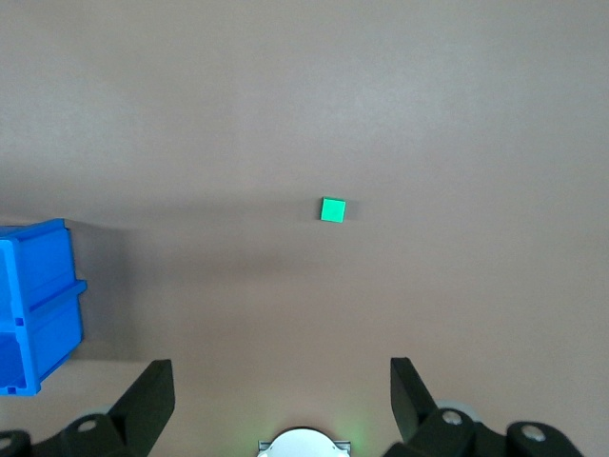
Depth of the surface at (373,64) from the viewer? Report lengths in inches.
23.1in

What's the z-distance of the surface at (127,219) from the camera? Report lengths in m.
0.656m

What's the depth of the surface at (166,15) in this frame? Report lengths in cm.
57.9cm

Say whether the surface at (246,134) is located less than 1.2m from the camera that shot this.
yep

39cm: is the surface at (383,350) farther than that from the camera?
yep

